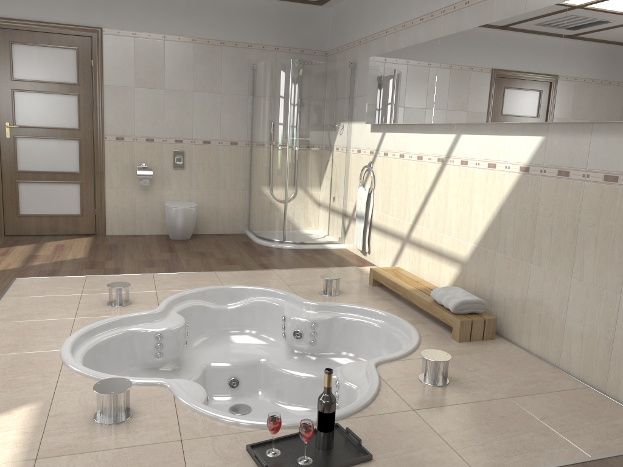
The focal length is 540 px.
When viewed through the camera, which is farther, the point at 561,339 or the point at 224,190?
the point at 224,190

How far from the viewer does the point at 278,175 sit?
18.2 ft

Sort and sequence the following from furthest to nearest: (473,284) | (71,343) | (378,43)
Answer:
(378,43)
(473,284)
(71,343)

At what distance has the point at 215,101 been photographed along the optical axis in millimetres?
5933

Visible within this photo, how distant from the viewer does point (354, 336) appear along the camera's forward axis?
3.72 metres

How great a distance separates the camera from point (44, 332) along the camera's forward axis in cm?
305

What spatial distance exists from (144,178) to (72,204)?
2.64 feet

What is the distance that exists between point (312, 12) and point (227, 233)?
2.69 metres

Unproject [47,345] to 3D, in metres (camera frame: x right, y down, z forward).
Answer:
(-1.41, 0.60, 2.88)

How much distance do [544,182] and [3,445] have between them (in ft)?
9.29

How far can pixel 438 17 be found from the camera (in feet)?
13.1

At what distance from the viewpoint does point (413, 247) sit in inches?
173

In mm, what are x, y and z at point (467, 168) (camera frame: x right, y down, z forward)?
(1064, -446, 3677)

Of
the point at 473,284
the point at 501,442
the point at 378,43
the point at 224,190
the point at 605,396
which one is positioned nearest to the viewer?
the point at 501,442

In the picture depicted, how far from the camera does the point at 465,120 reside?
11.7ft

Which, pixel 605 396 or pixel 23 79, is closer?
pixel 605 396

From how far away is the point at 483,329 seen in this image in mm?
3249

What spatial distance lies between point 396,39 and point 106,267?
3.13 meters

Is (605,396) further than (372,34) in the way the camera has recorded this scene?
No

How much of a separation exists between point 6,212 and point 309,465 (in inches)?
191

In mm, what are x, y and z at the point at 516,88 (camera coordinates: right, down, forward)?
(1173, -829, 3082)

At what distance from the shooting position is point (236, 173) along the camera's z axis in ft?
20.2

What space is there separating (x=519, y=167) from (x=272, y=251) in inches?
112
